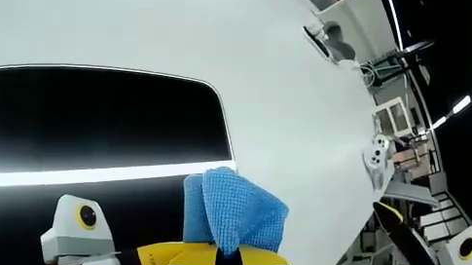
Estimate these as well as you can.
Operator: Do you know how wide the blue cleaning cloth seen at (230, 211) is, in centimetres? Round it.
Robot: It's about 5 cm across.
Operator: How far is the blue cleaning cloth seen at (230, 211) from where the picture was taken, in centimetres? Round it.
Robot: Maybe 12 cm.
